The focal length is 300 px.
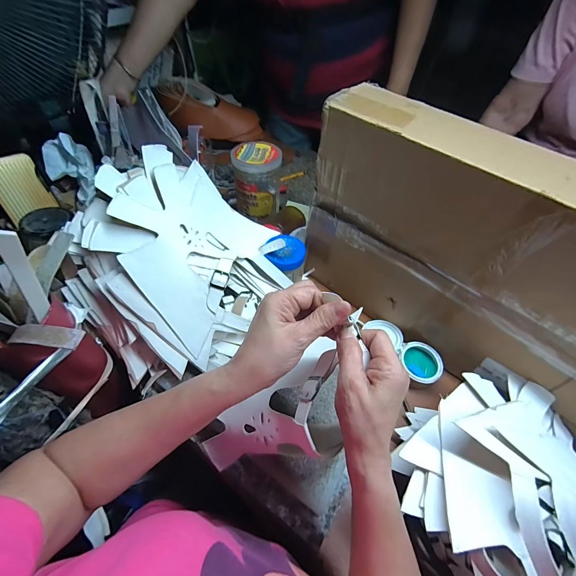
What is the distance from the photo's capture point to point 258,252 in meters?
0.541

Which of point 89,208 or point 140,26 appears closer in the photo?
point 89,208

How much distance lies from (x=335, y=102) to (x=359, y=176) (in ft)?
0.321

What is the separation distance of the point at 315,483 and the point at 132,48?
868mm

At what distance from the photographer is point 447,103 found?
2.286ft

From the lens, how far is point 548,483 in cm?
29.2

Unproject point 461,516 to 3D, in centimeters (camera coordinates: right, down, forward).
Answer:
(16.6, 21.8, 28.8)

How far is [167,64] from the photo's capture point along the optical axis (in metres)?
0.864

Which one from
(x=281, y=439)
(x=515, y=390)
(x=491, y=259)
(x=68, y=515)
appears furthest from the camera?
(x=515, y=390)

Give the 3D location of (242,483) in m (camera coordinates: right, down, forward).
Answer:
(-0.057, 0.245, 0.376)

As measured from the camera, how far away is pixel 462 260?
0.399 metres

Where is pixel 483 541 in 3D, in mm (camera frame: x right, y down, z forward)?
(176, 228, 271)

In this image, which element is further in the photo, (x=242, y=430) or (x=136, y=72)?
(x=136, y=72)

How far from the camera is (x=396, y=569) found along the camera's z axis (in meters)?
0.242

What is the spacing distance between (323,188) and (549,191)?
10.96 inches

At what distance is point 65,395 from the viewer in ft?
1.262

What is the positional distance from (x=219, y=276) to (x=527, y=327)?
0.426m

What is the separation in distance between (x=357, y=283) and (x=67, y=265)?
45.4 centimetres

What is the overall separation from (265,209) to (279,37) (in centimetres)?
40.3

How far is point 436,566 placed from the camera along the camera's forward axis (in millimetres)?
362

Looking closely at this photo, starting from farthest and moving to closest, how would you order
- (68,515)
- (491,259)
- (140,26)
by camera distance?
1. (140,26)
2. (491,259)
3. (68,515)

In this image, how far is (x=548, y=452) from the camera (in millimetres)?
347

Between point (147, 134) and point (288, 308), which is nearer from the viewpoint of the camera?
point (288, 308)
